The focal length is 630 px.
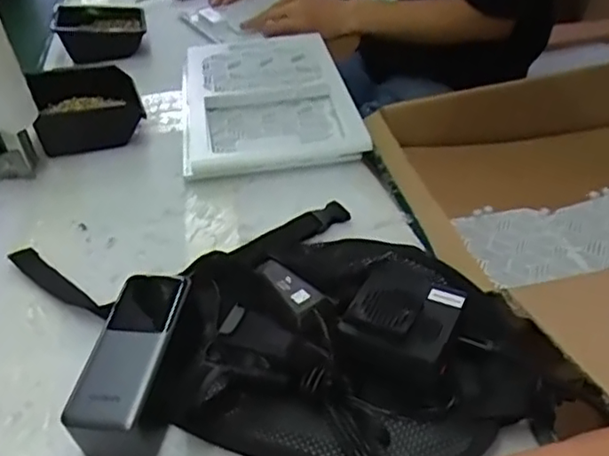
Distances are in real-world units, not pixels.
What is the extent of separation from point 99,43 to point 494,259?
0.75 m

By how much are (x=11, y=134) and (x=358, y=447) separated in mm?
512

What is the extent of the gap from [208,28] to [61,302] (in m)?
0.73

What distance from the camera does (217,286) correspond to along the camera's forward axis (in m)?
0.53

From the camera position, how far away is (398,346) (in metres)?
0.44

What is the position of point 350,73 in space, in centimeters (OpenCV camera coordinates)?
(10.6, -35.9, 144.7)

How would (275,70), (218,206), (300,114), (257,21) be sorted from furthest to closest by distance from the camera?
1. (257,21)
2. (275,70)
3. (300,114)
4. (218,206)

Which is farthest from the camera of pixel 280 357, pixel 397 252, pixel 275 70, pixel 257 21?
pixel 257 21

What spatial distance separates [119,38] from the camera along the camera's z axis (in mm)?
1049

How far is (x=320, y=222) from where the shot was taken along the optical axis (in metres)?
0.62

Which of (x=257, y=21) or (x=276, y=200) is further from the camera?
(x=257, y=21)

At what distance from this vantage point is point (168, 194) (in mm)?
698

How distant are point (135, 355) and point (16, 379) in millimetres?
125

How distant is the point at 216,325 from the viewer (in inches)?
20.31

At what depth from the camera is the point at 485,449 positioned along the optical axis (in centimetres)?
41.0

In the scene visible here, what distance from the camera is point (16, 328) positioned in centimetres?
53.1

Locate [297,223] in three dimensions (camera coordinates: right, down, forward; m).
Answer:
(-0.007, -0.005, 0.617)

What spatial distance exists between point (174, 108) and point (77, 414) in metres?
0.55

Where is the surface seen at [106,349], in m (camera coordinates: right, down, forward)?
(-0.140, 0.085, 0.440)

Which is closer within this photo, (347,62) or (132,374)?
(132,374)

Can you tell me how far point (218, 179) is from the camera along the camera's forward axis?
2.309 feet

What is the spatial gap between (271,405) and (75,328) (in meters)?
0.20

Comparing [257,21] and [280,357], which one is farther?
[257,21]
